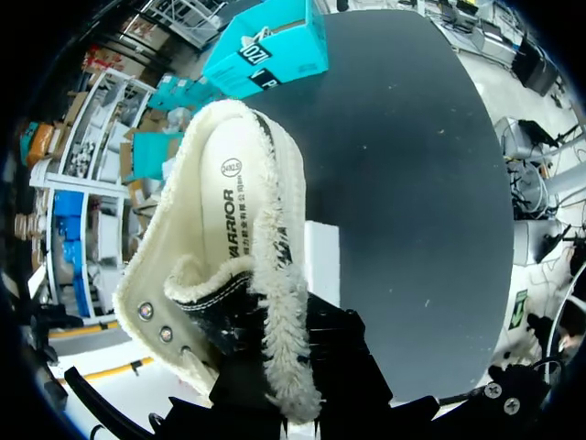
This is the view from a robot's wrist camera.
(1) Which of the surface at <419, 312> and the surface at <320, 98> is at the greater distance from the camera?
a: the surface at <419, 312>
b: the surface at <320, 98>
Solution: b
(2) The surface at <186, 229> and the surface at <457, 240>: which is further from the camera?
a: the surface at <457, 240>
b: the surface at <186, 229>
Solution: a
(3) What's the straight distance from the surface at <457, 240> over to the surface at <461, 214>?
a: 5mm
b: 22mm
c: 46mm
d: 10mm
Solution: c
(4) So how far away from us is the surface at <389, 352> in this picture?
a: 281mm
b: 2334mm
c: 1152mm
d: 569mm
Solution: a
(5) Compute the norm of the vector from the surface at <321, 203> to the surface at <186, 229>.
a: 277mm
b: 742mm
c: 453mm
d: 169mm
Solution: a
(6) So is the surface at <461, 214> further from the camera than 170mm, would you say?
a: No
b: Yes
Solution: b
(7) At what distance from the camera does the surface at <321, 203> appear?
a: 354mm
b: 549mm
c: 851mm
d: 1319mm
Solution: a
